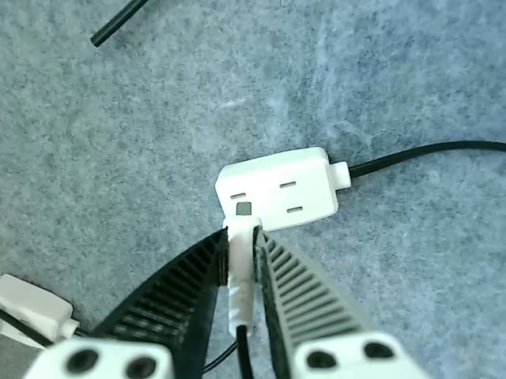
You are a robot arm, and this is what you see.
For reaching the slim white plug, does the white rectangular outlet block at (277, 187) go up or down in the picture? down
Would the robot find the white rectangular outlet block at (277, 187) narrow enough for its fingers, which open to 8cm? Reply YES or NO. YES
